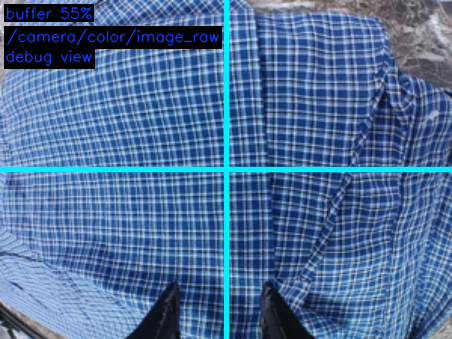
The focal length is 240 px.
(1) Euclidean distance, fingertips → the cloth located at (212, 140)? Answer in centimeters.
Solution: About 6.8 cm.
